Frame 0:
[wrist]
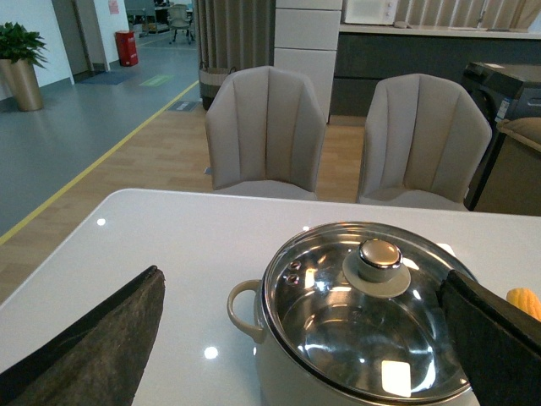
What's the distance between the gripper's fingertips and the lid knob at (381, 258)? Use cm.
24.5 cm
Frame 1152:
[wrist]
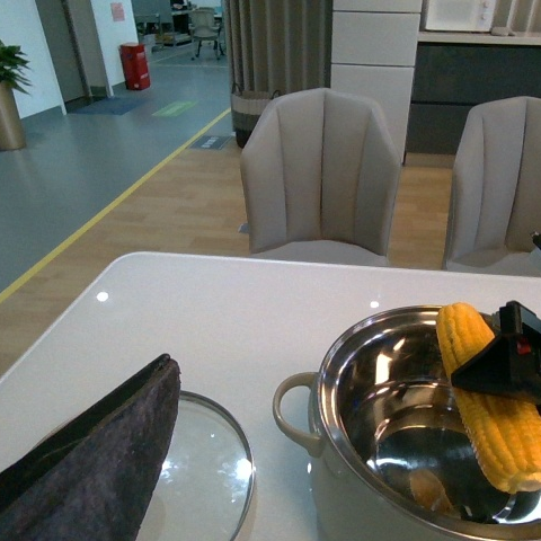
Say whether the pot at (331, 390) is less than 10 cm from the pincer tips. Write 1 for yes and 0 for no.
0
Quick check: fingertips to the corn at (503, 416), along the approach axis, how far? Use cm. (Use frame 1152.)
12.1 cm
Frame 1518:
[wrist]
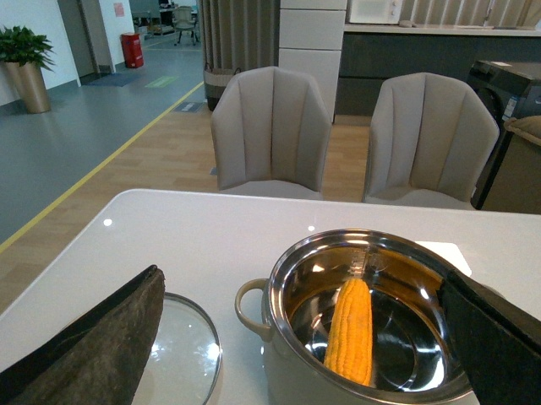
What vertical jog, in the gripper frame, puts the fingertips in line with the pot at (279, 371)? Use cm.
down by 25.0 cm
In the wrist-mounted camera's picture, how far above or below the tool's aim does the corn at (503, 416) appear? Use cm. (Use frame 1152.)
down by 14.5 cm
